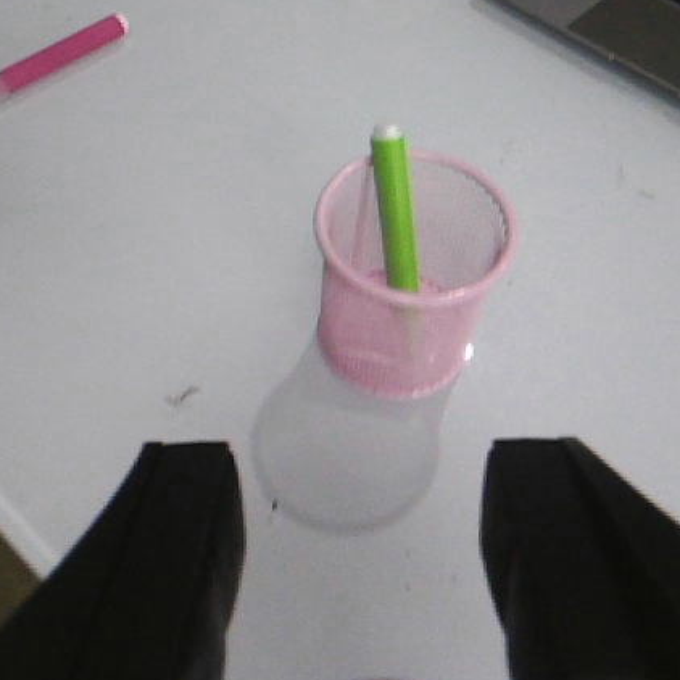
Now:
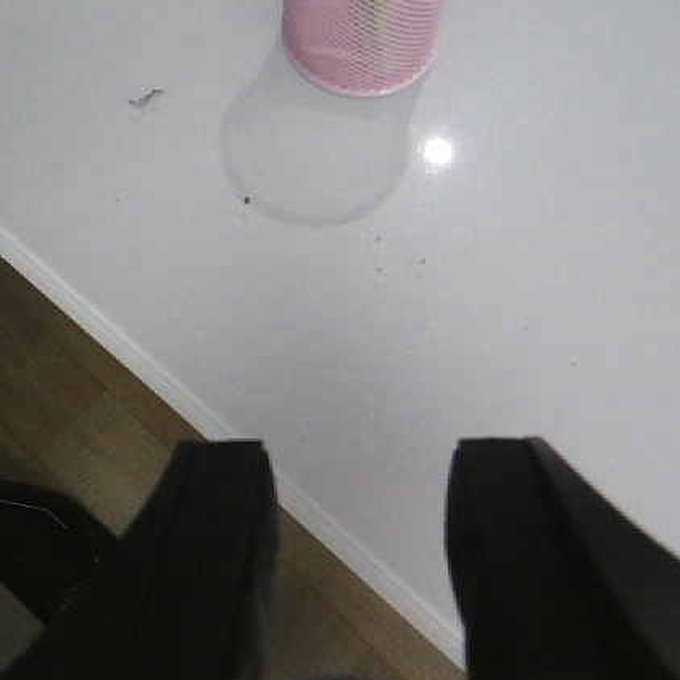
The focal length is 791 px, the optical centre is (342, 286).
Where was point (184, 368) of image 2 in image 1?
out of view
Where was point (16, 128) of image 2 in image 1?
[57, 422]
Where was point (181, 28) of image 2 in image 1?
[222, 322]
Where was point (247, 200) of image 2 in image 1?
[275, 505]
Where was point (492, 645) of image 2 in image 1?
on the gripper
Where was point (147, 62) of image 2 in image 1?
[188, 355]
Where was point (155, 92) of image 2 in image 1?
[191, 389]
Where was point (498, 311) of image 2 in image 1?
hidden
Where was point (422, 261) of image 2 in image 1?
[452, 579]
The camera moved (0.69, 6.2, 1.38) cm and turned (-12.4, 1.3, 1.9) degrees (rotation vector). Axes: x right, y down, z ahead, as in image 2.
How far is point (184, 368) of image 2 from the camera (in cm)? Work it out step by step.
Match in image 1: out of view, so can't triangulate
Depth by eye ≈ 34.4 cm
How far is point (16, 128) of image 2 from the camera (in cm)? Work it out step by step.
Match in image 1: (57, 422)
Lens distortion: small
With the camera's turn undone = (57, 422) rotated by (12.4, -1.3, -1.9) degrees = (43, 259)
Disparity in y = 259 - 128 = 131 px
Pixels from centre = 259 - 286 = -27 px
Depth = (focal length * move down - pixels from centre * move ahead) / disparity = (791 * 6.2 - (-27) * 1.38) / 131 = (4904.2 - (-37.26)) / 131 = 4941.46 / 131 = 37.7 cm
